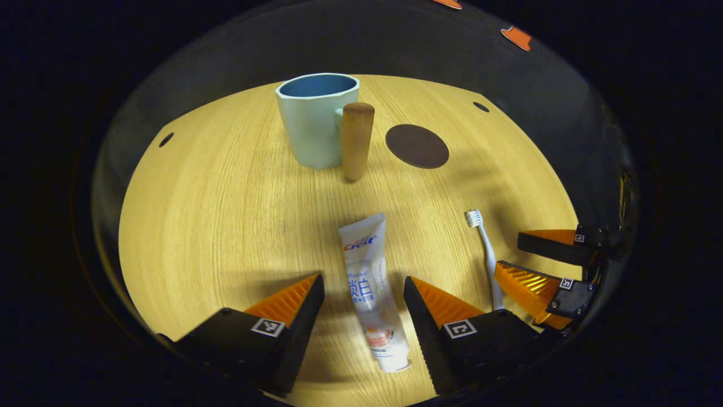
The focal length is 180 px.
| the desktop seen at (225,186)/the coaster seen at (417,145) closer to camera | the desktop |
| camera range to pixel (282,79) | 32.1 cm |
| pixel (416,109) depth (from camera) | 26.5 cm |
